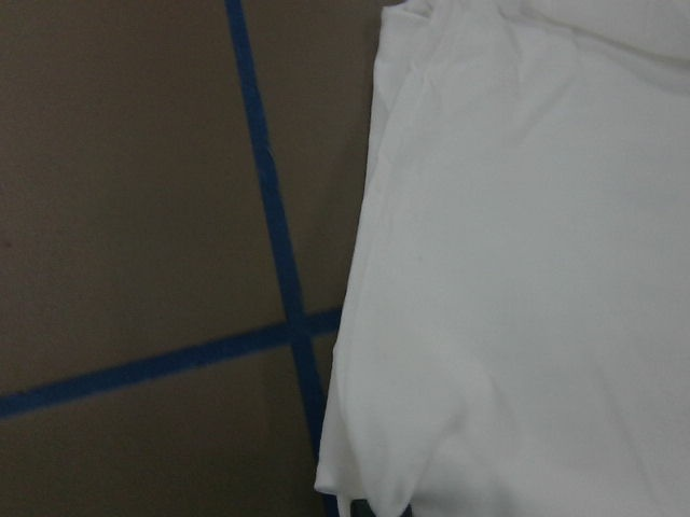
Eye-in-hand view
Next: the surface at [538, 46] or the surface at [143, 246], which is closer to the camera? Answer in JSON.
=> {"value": "surface at [143, 246]"}
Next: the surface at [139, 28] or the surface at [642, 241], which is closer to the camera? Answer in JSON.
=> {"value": "surface at [642, 241]"}
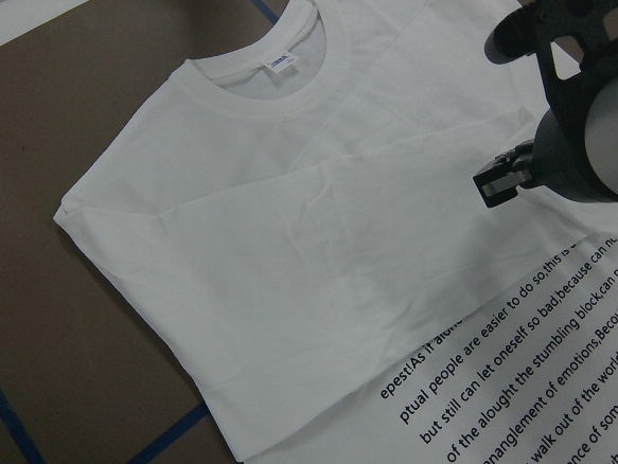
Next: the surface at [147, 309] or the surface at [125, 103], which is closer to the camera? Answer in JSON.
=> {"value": "surface at [147, 309]"}
